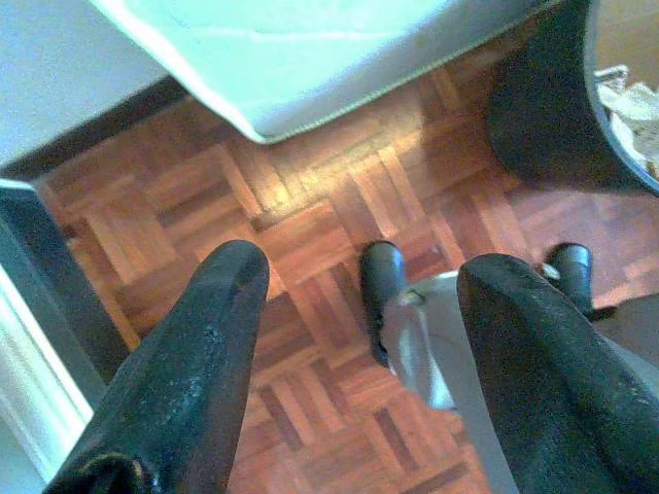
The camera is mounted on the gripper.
Prompt: What's the range from the camera to the spot at (478, 357)?
Response: approx. 9.5 cm

Prompt: how about the spot at (236, 53), is it farther than 22 cm from the camera
Yes or no?
Response: yes

Prompt: From the camera's point of view, which is nearer: the spot at (89, 365) or the spot at (180, 351)?
Response: the spot at (180, 351)

Prompt: Given the spot at (162, 303) and the spot at (518, 384), return the one closer to the camera.
Response: the spot at (518, 384)

Prompt: What depth does the camera see the spot at (164, 246) at?
Response: approx. 65.0 cm

Prompt: Judging from the image, how far is the spot at (162, 303) from the spot at (180, 351)?
Response: approx. 65.1 cm

